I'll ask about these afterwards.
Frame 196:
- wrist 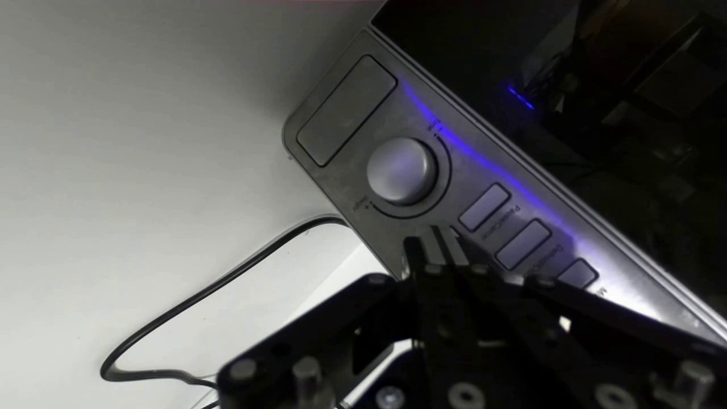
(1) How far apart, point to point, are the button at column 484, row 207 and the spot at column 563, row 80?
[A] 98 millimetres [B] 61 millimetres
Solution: B
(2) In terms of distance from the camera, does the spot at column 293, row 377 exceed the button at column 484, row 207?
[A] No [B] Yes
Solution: A
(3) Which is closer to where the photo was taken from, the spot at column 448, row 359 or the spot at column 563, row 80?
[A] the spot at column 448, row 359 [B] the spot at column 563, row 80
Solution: A
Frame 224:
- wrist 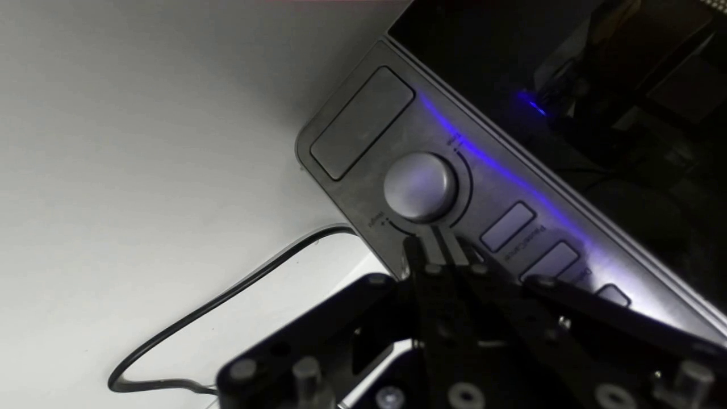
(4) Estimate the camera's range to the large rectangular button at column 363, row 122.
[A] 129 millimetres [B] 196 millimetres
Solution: B
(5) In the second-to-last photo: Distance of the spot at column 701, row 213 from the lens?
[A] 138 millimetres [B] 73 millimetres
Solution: A
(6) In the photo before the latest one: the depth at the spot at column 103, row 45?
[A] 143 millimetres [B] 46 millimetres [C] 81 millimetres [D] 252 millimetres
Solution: A
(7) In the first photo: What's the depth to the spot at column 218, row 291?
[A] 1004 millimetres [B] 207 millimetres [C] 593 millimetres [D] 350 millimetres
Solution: D
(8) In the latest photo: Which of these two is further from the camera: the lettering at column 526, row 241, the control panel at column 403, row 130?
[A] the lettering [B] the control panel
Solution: B
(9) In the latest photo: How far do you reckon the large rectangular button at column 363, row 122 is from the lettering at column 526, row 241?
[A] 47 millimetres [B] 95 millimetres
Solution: B
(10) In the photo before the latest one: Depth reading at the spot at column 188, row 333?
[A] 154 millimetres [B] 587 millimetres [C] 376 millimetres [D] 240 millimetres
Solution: C
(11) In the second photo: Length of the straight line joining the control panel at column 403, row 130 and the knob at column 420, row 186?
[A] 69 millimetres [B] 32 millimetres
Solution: B
